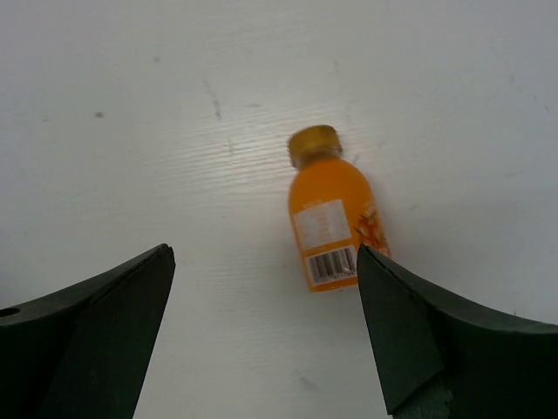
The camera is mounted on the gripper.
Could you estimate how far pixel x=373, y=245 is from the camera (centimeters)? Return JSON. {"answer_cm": 23.2}
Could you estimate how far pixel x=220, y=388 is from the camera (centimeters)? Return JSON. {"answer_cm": 31.7}
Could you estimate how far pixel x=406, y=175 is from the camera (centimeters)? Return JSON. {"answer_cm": 27.5}
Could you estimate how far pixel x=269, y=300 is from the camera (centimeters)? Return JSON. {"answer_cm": 30.2}
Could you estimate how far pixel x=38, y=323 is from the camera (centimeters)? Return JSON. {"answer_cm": 6.6}
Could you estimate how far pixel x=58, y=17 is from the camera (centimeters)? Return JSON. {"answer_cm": 30.3}
